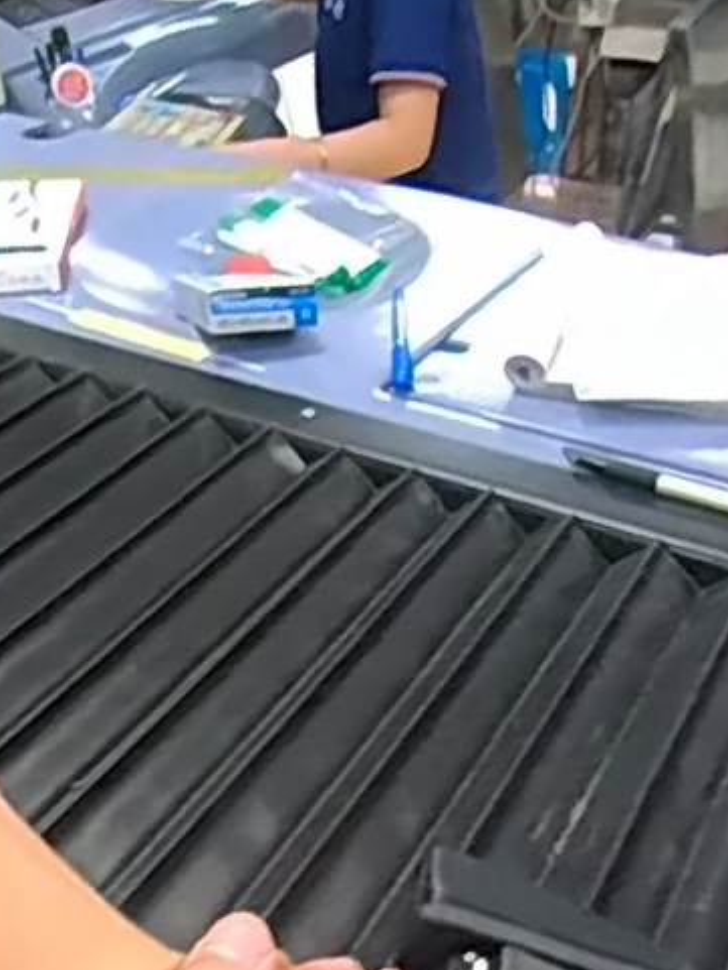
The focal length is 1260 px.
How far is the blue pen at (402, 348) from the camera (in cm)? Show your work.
Edge pixels: (402, 288), (401, 395)
True span across the view ≈ 6.7 cm
Span in pixels = √((402 − 401)² + (395 − 288)²) = 107 px
Distance = focal length × true span / span in pixels = 1260 × 6.7 / 107 = 78.9 cm
